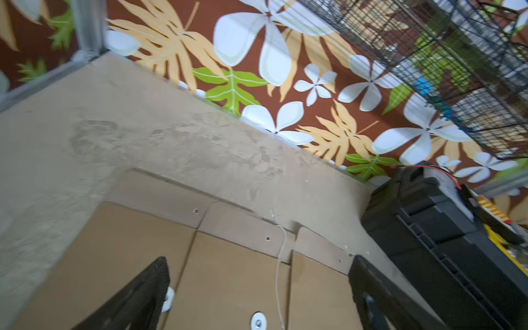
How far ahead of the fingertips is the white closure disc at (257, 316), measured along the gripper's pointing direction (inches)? 3.0 inches
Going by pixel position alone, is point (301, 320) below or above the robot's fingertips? below
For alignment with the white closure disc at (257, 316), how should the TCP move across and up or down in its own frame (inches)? 0.3 inches left, 8.1 inches down
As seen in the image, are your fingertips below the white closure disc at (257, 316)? no
